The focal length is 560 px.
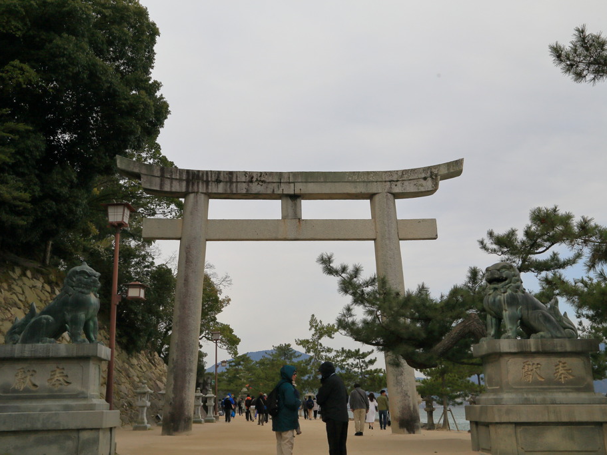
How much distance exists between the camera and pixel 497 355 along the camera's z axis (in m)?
7.12

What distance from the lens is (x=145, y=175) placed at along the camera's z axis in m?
13.8

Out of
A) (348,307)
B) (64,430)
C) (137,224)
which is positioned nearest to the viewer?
(64,430)

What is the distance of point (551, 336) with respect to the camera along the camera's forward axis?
7.08m

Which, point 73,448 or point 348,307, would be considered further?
point 348,307

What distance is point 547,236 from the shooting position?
10072mm

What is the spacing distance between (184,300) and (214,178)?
310 centimetres

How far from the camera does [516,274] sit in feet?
24.5

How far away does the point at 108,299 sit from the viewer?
18.6 m

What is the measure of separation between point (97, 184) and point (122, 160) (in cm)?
627

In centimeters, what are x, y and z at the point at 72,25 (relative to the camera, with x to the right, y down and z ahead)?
(-621, -542, 1497)

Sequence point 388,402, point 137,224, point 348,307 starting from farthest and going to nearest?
point 137,224 → point 388,402 → point 348,307

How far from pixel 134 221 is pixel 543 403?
19.0 metres

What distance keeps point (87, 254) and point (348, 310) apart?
1341 cm

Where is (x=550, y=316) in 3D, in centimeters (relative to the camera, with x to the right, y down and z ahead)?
(311, 113, 716)

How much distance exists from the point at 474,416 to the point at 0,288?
12.6m

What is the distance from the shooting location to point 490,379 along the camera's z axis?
742cm

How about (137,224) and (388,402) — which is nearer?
(388,402)

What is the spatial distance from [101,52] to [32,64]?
2374mm

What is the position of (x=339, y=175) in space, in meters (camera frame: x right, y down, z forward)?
(0.91, -1.32, 14.23)

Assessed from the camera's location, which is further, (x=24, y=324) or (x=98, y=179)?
(x=98, y=179)

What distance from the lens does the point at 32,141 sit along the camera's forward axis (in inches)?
556

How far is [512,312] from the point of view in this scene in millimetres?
7190
